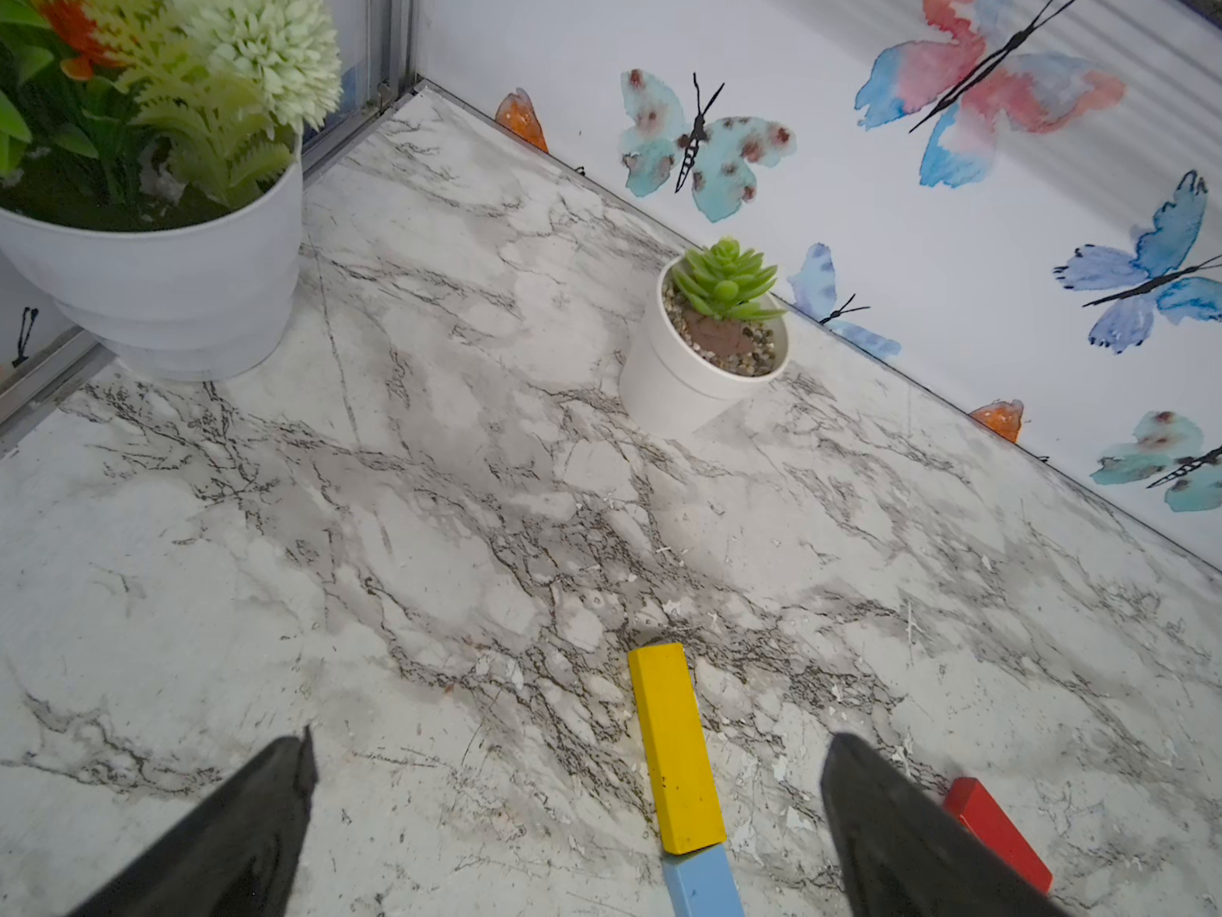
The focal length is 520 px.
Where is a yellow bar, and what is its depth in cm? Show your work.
Position in the image: (686, 802)
Edges: (646, 754), (704, 742)
Size in pixels = √((704 - 646)² + (754 - 742)²) = 59 px
Actual size ≈ 3.2 cm
Depth = focal length × actual size / size in pixels = 520 × 3.2 / 59 = 28.2 cm
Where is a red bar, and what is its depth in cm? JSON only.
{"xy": [972, 805], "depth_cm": 30.9}
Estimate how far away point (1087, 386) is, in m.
0.477
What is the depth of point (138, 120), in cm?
17.8
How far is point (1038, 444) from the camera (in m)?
0.535
